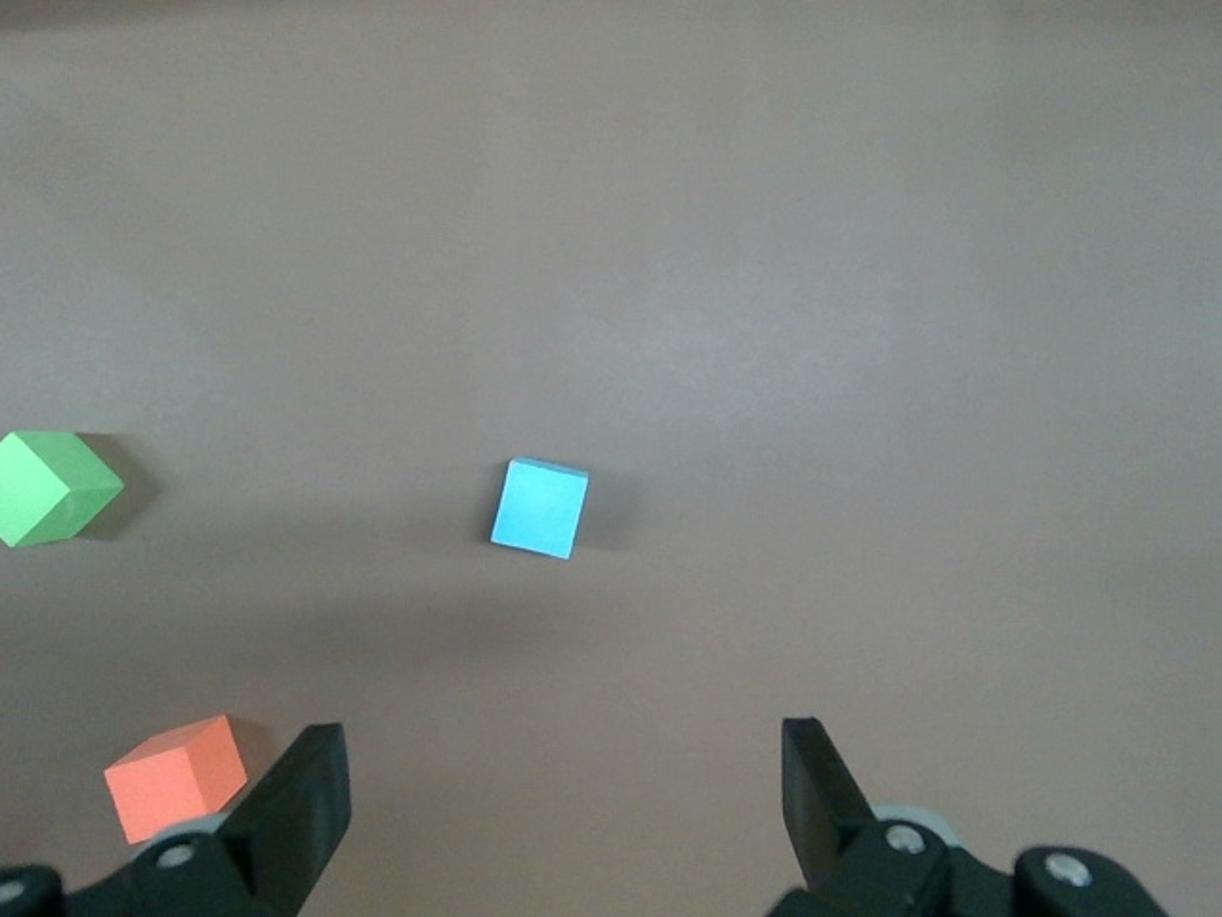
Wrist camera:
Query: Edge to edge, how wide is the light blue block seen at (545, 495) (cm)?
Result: I'd estimate 5.7 cm.
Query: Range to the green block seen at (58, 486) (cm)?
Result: Roughly 52.4 cm.
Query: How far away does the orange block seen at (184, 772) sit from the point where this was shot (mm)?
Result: Roughly 535 mm.
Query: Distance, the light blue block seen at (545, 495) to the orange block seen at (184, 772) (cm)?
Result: roughly 33.3 cm
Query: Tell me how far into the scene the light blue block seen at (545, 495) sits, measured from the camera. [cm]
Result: I'd say 53.5 cm.
